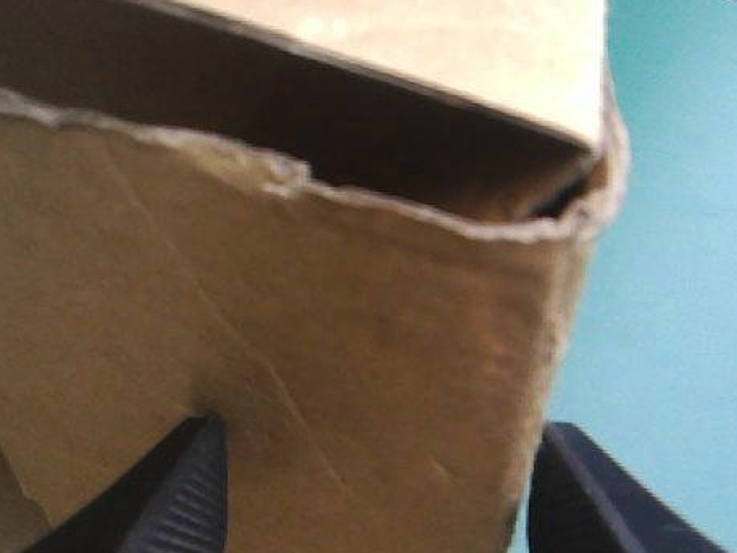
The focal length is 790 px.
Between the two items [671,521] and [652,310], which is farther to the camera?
[652,310]

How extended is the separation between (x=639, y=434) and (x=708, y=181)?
0.431ft

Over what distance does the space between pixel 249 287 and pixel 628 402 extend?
0.211m

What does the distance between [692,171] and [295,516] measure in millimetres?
276

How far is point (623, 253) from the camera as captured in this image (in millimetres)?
315

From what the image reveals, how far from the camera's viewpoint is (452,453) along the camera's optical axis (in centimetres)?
10.3

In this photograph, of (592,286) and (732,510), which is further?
(592,286)

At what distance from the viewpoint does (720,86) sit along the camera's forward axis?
1.253 ft

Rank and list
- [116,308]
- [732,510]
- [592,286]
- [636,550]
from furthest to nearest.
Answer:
[592,286]
[732,510]
[116,308]
[636,550]

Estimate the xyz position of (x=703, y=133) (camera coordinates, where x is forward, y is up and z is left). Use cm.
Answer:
(36.1, 6.5, -15.1)

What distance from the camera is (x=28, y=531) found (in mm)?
234

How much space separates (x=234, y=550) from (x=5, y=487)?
12.4cm

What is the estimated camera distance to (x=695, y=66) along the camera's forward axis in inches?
15.40

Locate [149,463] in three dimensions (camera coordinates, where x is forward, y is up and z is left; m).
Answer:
(0.102, -0.024, 0.028)

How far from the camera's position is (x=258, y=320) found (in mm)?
99

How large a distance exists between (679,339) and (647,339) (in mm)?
12

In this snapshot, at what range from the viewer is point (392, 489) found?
0.373 feet

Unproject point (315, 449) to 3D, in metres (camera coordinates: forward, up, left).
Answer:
(0.114, -0.025, 0.008)

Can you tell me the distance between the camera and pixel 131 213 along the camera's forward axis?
0.095 meters

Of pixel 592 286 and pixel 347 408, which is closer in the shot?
pixel 347 408

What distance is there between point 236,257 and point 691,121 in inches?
12.80

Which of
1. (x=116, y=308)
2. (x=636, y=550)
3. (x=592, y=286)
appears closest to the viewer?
(x=636, y=550)

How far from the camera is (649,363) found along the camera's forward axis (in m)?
0.284
